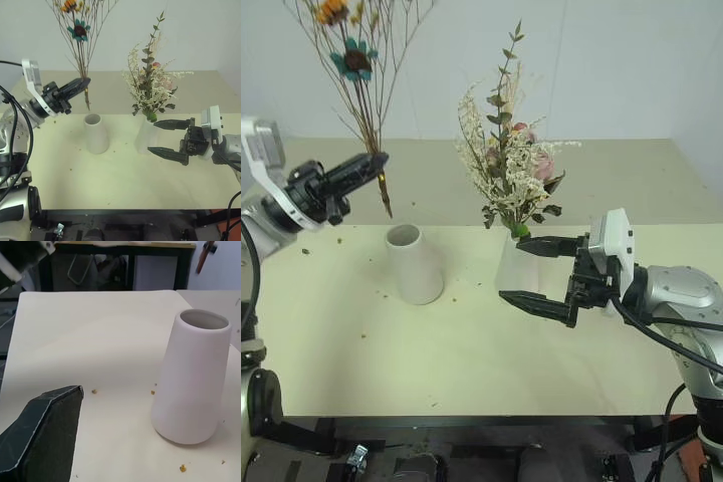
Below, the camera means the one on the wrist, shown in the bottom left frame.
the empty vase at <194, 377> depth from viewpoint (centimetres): 28.2
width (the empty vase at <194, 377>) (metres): 0.070
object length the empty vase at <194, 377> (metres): 0.147
